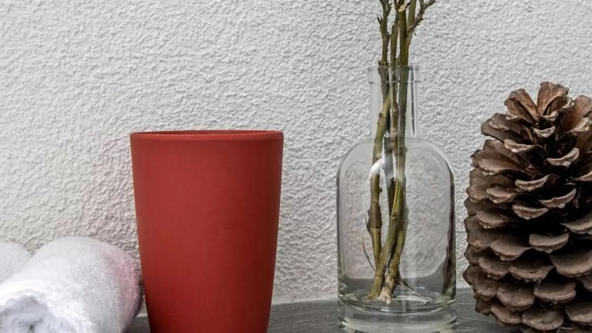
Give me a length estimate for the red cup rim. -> Estimated 3.1 inches.
